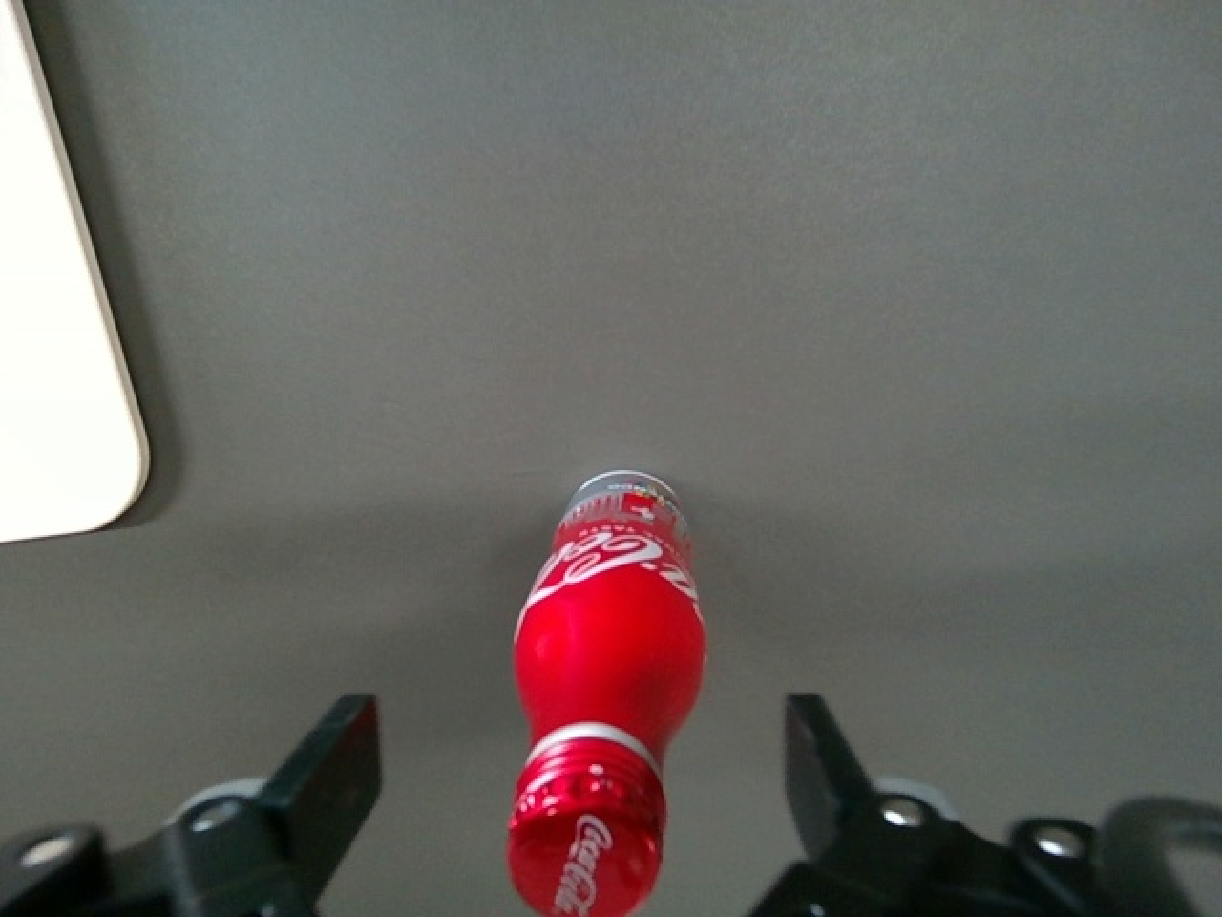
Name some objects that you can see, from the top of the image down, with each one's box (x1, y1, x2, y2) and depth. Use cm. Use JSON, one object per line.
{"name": "white rectangular board", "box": [0, 0, 149, 543], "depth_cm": 29.5}
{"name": "red coca-cola bottle", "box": [508, 472, 705, 917], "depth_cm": 16.8}

